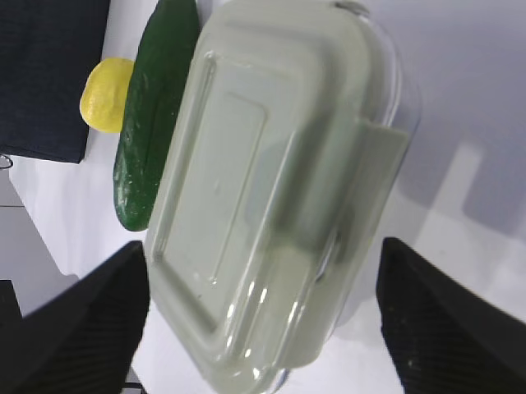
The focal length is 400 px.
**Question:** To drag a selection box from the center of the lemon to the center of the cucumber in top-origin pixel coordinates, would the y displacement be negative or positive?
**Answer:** negative

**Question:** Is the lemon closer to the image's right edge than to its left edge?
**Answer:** no

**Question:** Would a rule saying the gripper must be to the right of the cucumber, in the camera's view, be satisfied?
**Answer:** yes

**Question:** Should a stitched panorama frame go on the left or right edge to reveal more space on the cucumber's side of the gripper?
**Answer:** left

